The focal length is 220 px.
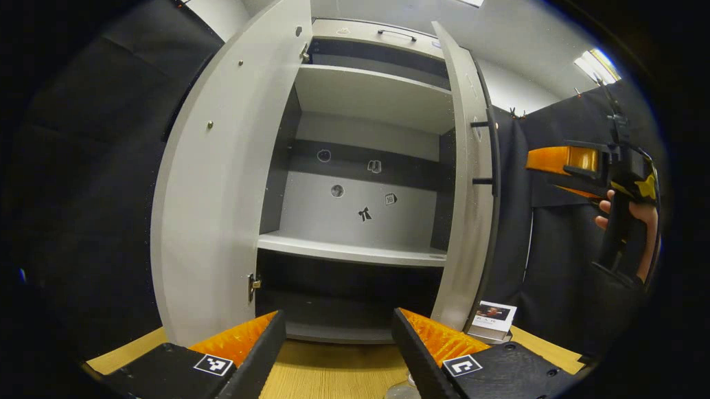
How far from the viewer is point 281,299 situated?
485 mm

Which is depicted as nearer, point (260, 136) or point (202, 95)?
point (202, 95)

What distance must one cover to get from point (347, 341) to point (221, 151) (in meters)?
0.42

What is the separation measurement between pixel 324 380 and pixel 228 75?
581mm

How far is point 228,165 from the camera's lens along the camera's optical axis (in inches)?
8.32

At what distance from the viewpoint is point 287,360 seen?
0.36 meters

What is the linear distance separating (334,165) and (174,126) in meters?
0.53

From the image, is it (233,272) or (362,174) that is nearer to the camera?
(233,272)

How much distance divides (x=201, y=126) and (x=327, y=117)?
54.4 centimetres

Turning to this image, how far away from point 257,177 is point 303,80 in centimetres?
32.6

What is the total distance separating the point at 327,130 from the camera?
2.091 ft

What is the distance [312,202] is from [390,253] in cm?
30.0

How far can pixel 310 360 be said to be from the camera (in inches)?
14.60

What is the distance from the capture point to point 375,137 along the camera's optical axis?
656 mm

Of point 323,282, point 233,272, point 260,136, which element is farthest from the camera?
point 323,282

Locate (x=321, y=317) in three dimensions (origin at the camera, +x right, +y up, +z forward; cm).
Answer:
(-7.3, -29.8, 42.7)

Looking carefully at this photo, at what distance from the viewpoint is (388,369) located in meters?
0.36

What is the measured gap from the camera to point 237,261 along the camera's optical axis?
0.26 m

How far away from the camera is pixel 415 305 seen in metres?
0.55

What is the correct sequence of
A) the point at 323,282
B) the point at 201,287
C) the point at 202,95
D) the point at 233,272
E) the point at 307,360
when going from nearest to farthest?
the point at 202,95
the point at 201,287
the point at 233,272
the point at 307,360
the point at 323,282

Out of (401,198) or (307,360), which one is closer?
(307,360)

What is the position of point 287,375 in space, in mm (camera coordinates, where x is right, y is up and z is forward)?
(-136, -407, 297)

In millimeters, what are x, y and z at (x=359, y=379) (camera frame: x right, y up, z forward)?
(15, -429, 320)
